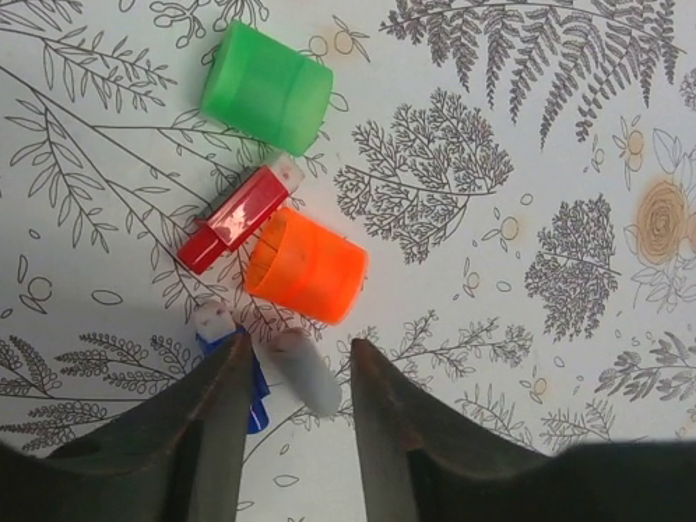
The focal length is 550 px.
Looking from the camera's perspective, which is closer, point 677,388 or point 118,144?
point 118,144

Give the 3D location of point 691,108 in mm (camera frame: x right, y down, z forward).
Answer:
(158, -71, 267)

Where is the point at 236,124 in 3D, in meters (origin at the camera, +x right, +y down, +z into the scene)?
(-0.030, -0.036, 0.146)

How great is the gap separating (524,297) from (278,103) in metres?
0.13

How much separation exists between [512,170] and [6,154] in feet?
0.55

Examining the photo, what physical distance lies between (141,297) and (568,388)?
0.19m

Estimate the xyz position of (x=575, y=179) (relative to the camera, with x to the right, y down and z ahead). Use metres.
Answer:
(0.092, -0.033, 0.232)

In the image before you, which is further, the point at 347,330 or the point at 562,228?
the point at 562,228

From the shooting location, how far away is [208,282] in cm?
15.6

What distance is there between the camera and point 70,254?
0.445ft

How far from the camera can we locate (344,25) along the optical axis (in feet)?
0.55

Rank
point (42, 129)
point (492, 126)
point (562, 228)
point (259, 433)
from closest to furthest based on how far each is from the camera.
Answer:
1. point (42, 129)
2. point (259, 433)
3. point (492, 126)
4. point (562, 228)

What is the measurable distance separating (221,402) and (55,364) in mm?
67

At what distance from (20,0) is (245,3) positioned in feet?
0.19

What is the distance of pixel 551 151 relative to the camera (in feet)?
0.73

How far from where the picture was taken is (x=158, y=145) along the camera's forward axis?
144 millimetres

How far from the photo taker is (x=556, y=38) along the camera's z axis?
216mm

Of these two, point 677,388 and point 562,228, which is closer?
point 562,228

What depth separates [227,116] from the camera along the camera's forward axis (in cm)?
14.4

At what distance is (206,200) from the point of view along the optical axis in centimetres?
15.3

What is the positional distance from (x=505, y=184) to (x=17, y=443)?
0.594ft

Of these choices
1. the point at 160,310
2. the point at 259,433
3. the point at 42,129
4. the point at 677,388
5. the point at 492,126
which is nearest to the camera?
the point at 42,129

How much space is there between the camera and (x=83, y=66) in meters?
0.13
